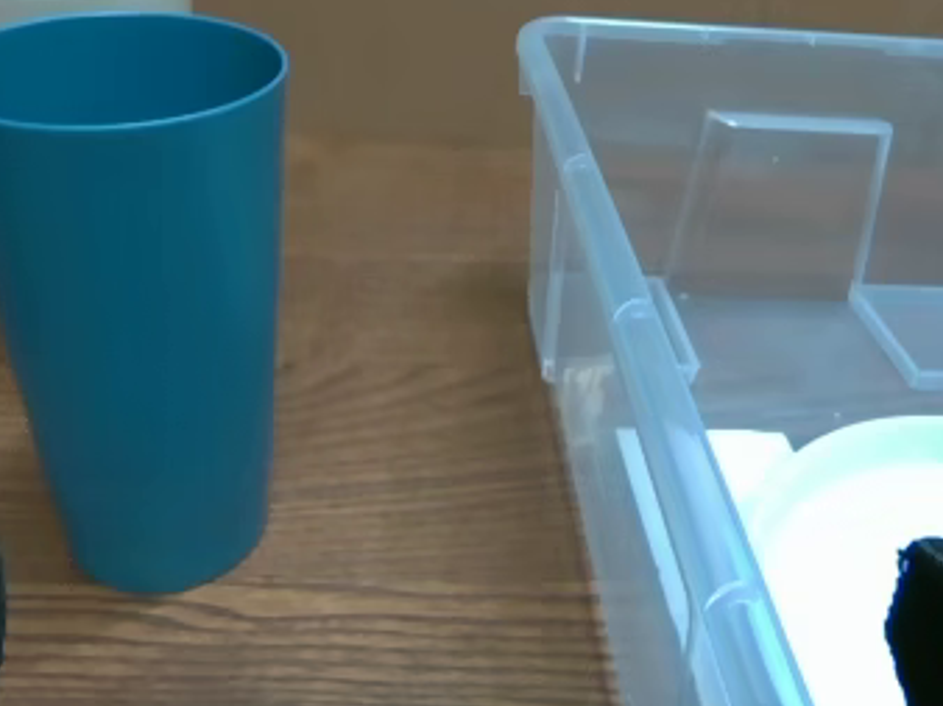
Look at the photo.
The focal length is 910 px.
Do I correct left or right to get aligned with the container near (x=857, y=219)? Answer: Right
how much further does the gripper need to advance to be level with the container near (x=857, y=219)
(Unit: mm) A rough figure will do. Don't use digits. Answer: Three hundred forty-six millimetres
